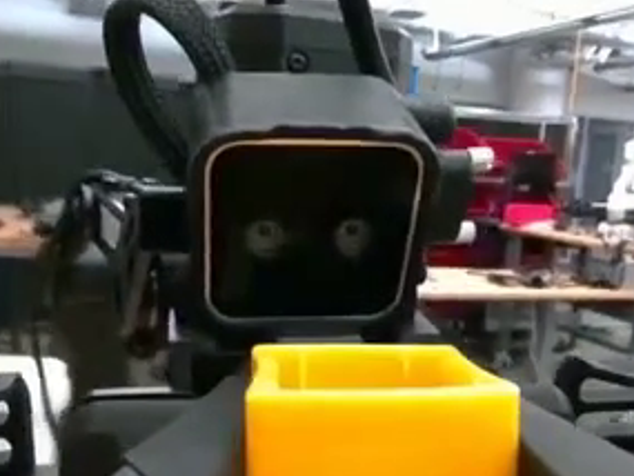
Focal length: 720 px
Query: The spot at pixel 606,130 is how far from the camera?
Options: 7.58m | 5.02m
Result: 5.02m
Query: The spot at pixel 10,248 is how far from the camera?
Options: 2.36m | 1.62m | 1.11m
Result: 2.36m
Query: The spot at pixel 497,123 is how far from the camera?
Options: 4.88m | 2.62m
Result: 4.88m
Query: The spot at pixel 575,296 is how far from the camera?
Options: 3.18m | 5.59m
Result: 3.18m
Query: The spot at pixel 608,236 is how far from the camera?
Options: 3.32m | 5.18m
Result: 3.32m
